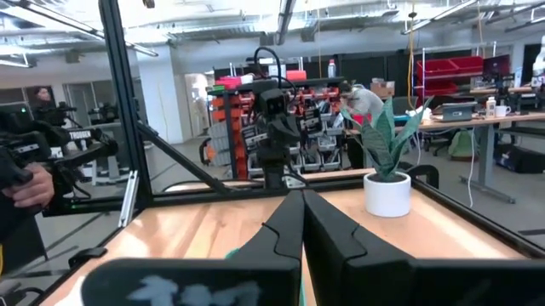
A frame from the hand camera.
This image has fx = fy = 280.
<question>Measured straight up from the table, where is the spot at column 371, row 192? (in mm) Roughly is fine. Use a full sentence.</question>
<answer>Measured up from the table, the spot at column 371, row 192 is at 45 mm.</answer>
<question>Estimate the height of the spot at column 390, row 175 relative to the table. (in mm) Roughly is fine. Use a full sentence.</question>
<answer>Relative to the table, the height of the spot at column 390, row 175 is 79 mm.</answer>
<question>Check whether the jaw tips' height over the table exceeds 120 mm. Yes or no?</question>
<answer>yes</answer>
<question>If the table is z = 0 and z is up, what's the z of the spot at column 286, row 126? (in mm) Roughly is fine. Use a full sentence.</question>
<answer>Measured up from the table, the spot at column 286, row 126 is at 199 mm.</answer>
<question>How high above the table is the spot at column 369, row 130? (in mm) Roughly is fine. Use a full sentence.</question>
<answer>Measured up from the table, the spot at column 369, row 130 is at 180 mm.</answer>
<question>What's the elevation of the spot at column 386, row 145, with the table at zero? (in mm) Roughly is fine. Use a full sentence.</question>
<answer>Relative to the table, the height of the spot at column 386, row 145 is 148 mm.</answer>
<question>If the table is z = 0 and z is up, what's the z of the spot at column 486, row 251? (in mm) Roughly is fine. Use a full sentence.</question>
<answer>The spot at column 486, row 251 is 0 mm above the table.</answer>
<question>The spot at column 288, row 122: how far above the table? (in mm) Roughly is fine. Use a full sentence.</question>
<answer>The spot at column 288, row 122 is 208 mm above the table.</answer>
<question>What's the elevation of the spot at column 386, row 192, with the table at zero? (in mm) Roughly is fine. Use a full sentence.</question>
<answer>Measured up from the table, the spot at column 386, row 192 is at 52 mm.</answer>
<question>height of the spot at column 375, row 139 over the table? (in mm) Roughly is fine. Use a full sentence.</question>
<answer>The spot at column 375, row 139 is 162 mm above the table.</answer>
